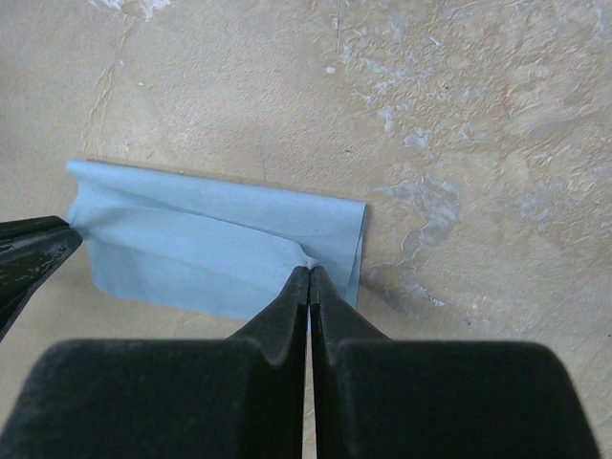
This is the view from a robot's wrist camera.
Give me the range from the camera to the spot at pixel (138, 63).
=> 6.3 in
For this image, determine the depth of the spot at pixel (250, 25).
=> 5.7 in
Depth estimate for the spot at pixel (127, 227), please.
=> 6.9 in
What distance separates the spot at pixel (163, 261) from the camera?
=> 7.0 in
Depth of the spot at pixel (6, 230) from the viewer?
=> 5.5 in
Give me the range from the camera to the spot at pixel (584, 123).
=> 5.0 in
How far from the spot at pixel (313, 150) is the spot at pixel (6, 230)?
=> 4.8 in
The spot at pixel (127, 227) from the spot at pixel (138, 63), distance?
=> 2.9 in
